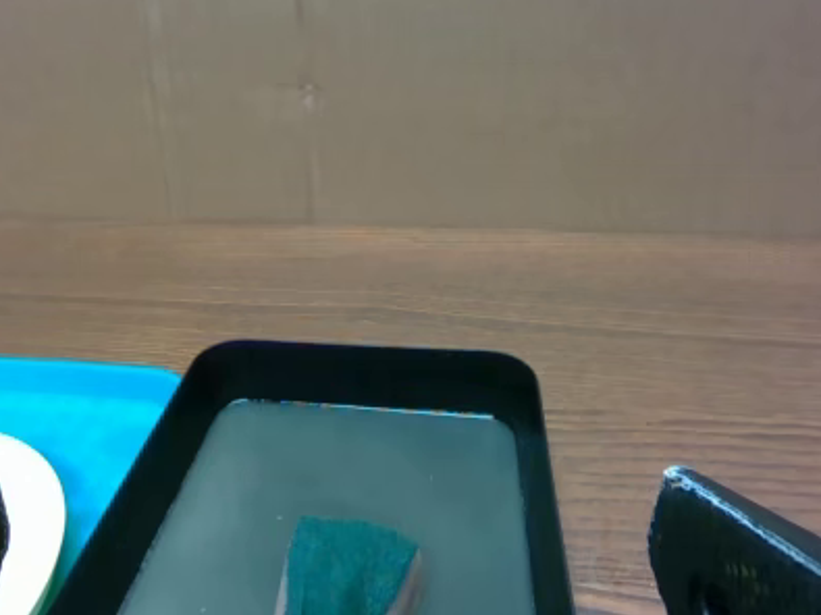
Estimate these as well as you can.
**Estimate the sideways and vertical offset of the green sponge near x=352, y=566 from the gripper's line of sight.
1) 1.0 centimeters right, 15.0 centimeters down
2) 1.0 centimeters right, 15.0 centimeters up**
1)

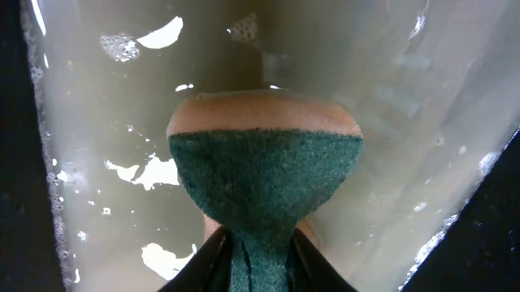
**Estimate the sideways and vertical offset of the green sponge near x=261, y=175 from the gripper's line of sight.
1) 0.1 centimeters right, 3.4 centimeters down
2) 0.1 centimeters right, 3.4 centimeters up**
2)

